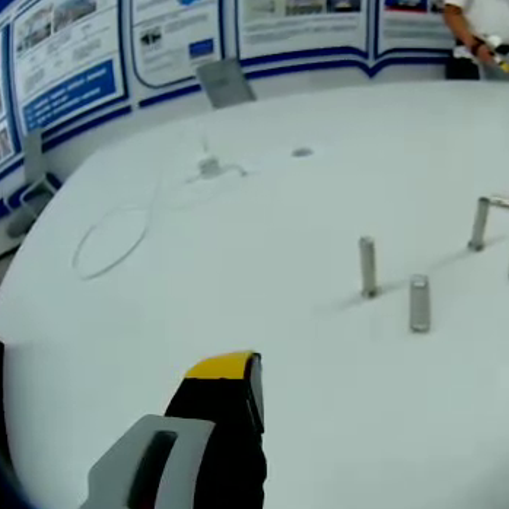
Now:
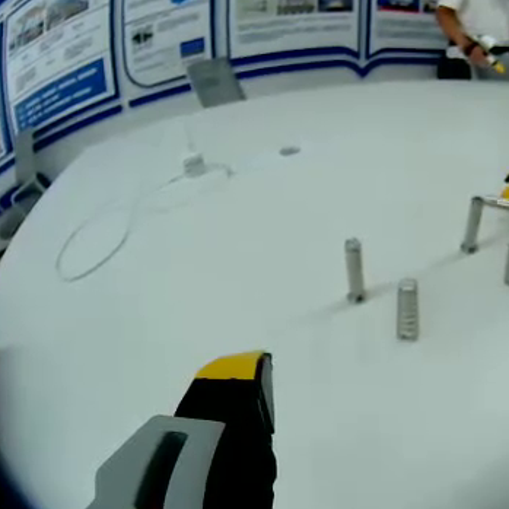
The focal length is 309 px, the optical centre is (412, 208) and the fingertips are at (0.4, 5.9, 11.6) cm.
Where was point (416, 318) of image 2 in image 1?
[427, 313]
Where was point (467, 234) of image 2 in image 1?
[474, 232]
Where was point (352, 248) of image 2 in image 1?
[366, 245]
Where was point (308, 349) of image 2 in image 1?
[319, 343]
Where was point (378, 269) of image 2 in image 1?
[390, 265]
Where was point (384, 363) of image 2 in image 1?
[394, 358]
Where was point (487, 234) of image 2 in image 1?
[493, 232]
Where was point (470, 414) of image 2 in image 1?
[478, 405]
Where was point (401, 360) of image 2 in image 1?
[412, 355]
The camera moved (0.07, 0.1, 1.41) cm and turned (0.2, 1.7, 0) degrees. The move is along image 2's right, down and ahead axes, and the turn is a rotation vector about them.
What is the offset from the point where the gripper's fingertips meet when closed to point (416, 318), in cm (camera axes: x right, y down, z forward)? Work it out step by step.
Same point in image 1: (427, 313)
Lens distortion: small
Without the rotation = (427, 313) rotated by (-0.2, -1.7, 0) degrees = (418, 314)
Shift in y = 314 − 318 = -4 px, too small to triangulate
Depth ≈ 22.9 cm
Right of the camera ≈ 0.3 cm
Down from the camera ≈ 8.5 cm
Offset = (right, down, depth) − fingertips = (0.3, 8.5, 22.9) − (0.4, 5.9, 11.6) = (-0.1, 2.6, 11.3) cm
Between the fingers? no
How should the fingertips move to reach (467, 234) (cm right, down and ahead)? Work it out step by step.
Same point in image 1: (474, 232)
Lens distortion: small
Without the rotation = (474, 232) rotated by (-0.2, -1.7, 0) degrees = (465, 233)
Shift in x = 465 − 467 = -2 px, too small to triangulate
Depth ≈ 29.5 cm
Right of the camera ≈ 5.4 cm
Down from the camera ≈ 2.5 cm
Offset = (right, down, depth) − fingertips = (5.4, 2.5, 29.5) − (0.4, 5.9, 11.6) = (5.0, -3.4, 17.9) cm
Between the fingers? no
